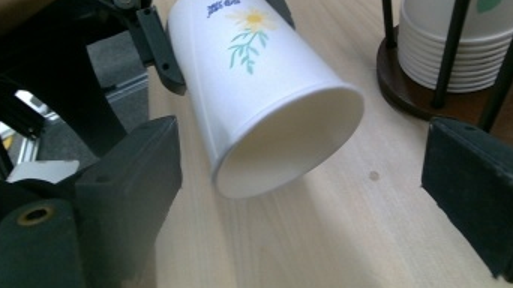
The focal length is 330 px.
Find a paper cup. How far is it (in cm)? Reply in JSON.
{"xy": [278, 110], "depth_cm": 9.9}
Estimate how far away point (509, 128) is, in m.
0.189
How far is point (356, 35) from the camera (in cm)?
28.5
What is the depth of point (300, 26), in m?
0.312
